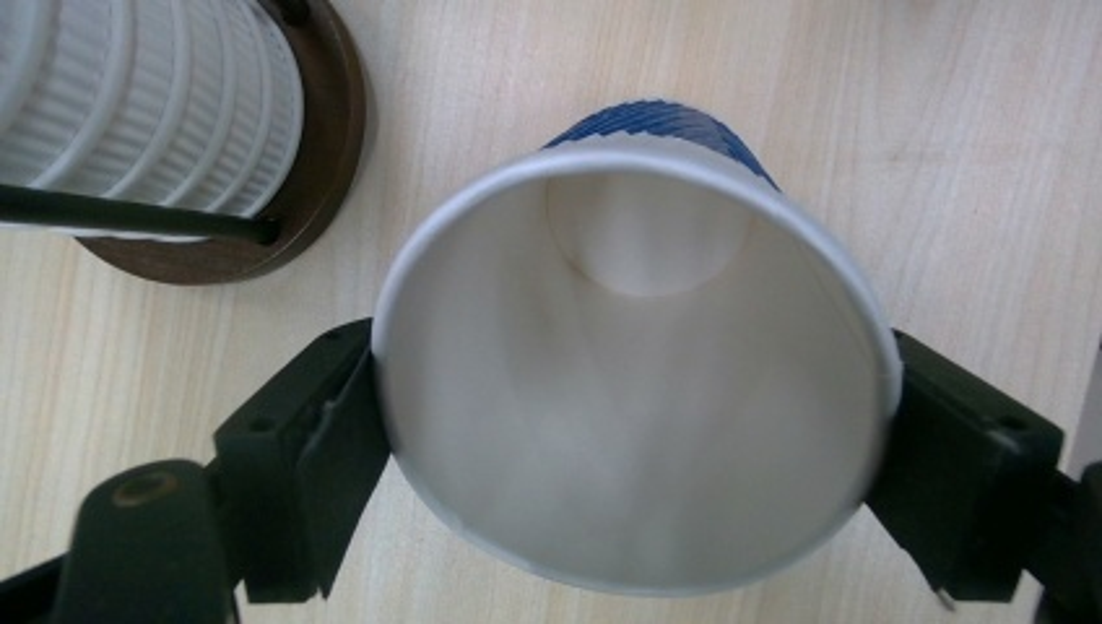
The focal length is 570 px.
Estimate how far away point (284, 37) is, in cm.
15.9
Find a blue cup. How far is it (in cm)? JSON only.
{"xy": [638, 391], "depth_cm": 11.8}
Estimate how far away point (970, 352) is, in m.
0.169
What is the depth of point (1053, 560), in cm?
6.1
